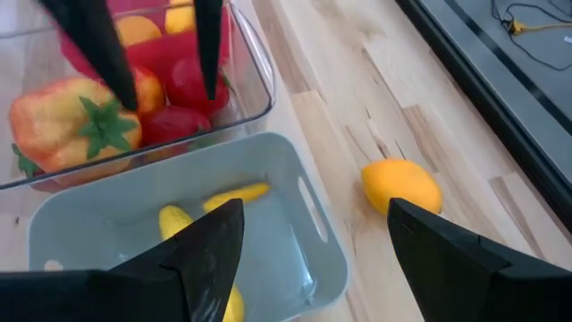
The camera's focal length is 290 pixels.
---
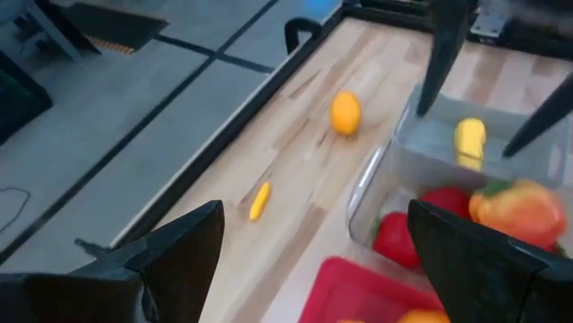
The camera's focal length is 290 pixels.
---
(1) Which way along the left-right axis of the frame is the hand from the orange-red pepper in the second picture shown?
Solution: left
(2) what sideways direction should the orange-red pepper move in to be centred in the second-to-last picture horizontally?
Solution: right
